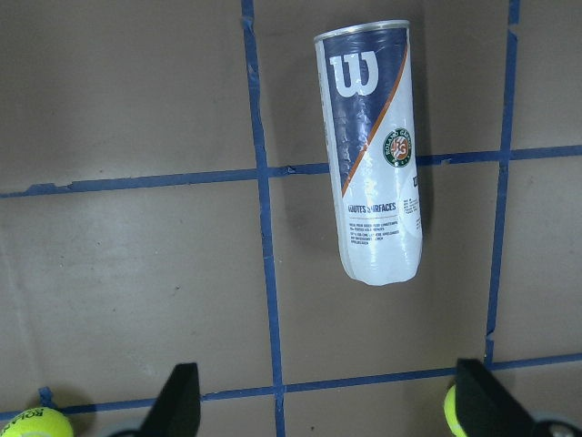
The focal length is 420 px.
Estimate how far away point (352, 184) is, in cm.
34.4
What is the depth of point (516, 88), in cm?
39.6
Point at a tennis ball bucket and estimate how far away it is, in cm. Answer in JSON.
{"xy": [373, 155], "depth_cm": 33.2}
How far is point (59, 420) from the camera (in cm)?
42.2
